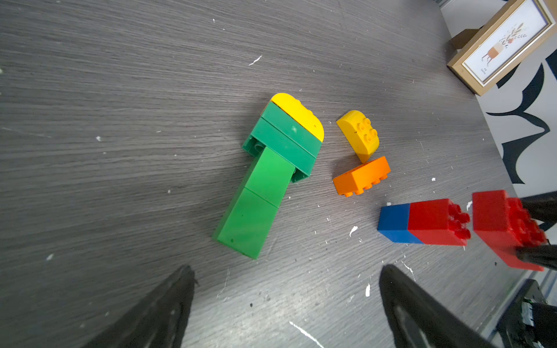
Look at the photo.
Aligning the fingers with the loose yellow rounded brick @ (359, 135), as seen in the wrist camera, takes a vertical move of 1.3 cm up.
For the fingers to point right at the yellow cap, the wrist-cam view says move up.
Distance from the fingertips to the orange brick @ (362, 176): 14.3 cm.
